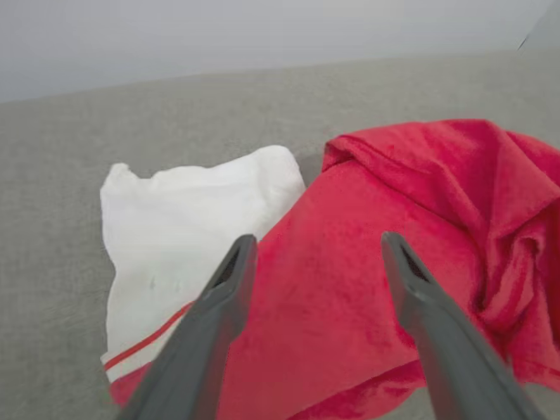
Between point 222,104 and point 42,406, which is nearer the lens? Answer: point 42,406
Between point 321,302 and point 160,126, which is nearer the lens? Answer: point 321,302
Between point 525,317 and point 8,113, which is nearer the lens? Answer: point 525,317
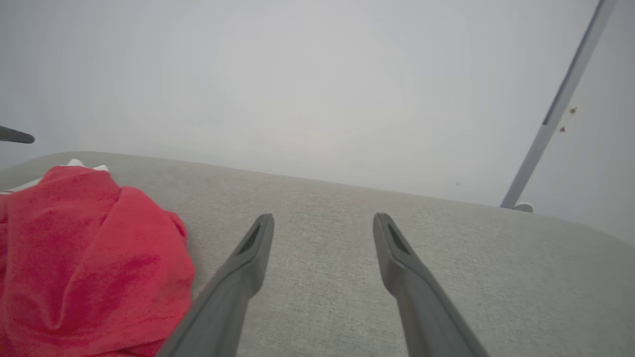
Between point 370,60 and point 322,257, which is nearer the lens? Answer: point 322,257
Between point 161,148 and point 485,136, which is nearer the lens? Answer: point 485,136
Between point 232,191 and point 93,37, which is nearer the lens? Answer: point 232,191
